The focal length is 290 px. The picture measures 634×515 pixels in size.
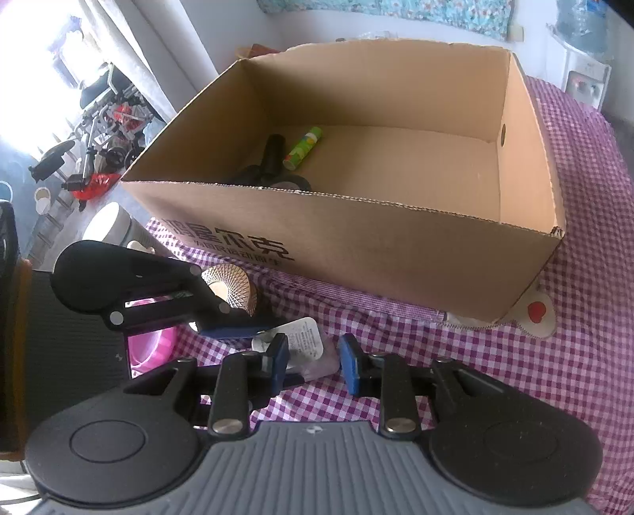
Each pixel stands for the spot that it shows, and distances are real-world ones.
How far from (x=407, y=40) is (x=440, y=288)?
0.728 feet

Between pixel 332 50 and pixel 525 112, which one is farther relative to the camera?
pixel 332 50

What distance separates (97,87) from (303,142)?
5.672 ft

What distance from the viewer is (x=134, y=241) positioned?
0.581ft

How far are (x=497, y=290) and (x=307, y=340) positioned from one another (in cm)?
10.4

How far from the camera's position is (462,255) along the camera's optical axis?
0.12 meters

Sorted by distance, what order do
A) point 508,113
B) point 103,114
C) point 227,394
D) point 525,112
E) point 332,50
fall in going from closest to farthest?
point 227,394 → point 525,112 → point 508,113 → point 332,50 → point 103,114

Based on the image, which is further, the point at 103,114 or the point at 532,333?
the point at 103,114

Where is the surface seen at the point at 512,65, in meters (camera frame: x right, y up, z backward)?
(0.162, 0.165, -0.154)

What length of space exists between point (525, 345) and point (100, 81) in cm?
201.4

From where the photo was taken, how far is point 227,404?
6.2 cm

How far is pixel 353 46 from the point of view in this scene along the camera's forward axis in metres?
0.22

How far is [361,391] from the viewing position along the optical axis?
88mm

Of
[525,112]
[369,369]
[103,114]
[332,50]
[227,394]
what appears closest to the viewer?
[227,394]

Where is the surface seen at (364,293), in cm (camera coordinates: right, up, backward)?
(3.6, -1.9, -20.9)

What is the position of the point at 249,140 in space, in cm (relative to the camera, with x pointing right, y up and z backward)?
(-8.1, 15.9, -33.7)

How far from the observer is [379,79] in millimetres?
246

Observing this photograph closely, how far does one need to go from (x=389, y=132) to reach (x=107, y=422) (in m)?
0.33

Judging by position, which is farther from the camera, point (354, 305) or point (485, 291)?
point (354, 305)

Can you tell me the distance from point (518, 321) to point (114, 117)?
1761mm

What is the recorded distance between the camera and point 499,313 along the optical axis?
0.505 ft

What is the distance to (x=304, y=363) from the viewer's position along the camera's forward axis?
5.42 inches

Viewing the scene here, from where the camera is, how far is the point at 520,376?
147 millimetres
